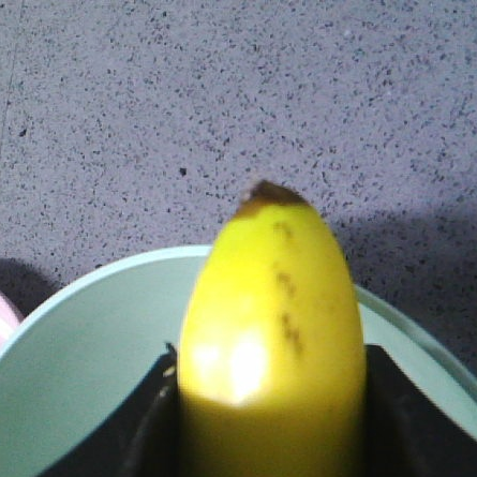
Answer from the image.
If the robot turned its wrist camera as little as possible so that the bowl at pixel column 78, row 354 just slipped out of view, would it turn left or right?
right
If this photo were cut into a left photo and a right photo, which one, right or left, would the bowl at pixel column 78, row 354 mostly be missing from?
right
